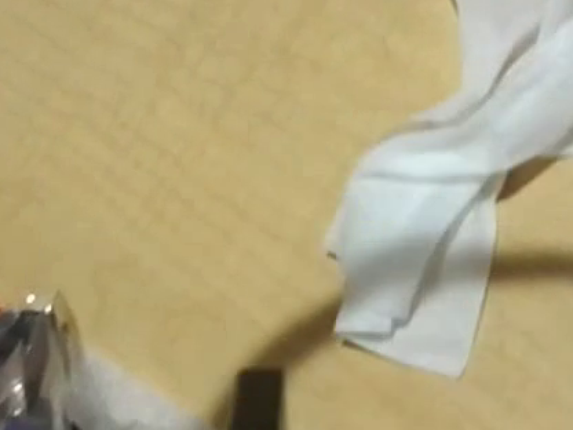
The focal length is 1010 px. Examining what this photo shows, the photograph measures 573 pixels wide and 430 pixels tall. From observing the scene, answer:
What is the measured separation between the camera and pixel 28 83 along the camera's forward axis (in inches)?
15.53

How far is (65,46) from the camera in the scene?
1.277 ft

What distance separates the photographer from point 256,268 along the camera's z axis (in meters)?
0.315

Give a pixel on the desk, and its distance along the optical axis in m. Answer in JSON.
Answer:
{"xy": [73, 98], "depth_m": 0.379}

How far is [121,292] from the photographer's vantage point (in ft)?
1.117

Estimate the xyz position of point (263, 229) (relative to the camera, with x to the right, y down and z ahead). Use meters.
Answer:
(-0.007, 0.005, 0.318)

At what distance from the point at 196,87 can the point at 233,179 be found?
39 millimetres

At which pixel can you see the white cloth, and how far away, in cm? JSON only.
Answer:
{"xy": [510, 119], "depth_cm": 28.5}

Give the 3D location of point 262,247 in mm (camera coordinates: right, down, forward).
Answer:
(-7, 10, 316)

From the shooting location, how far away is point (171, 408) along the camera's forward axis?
31.3 cm

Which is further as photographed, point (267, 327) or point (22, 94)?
point (22, 94)

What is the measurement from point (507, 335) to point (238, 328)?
3.42 inches

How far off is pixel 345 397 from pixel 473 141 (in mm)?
82

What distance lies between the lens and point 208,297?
12.67 inches

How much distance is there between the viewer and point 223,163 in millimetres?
334

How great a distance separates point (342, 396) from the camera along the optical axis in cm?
28.6

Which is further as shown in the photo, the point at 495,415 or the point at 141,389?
the point at 141,389

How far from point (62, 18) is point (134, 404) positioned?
0.157 meters

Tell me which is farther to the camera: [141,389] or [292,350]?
[141,389]
